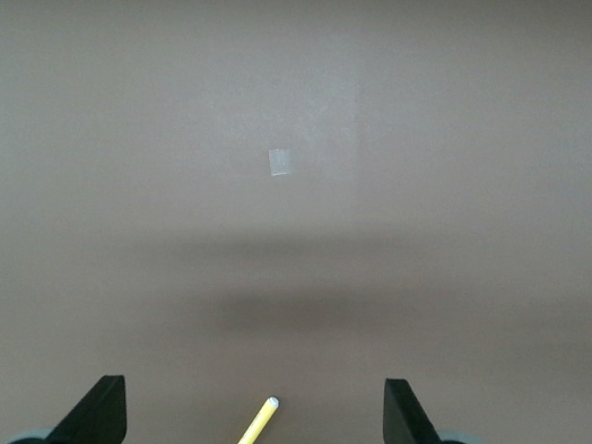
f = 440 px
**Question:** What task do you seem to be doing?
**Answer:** Possibly picking up a yellow stick-like object

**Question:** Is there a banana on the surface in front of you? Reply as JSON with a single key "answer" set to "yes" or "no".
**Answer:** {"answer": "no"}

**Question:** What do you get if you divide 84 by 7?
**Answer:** Dividing 84 by 7 gives 12.

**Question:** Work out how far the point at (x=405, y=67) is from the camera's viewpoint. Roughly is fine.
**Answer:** Approximately 51 centimeters.

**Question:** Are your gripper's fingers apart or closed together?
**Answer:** Apart

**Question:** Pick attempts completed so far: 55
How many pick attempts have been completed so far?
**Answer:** 55 pick attempts

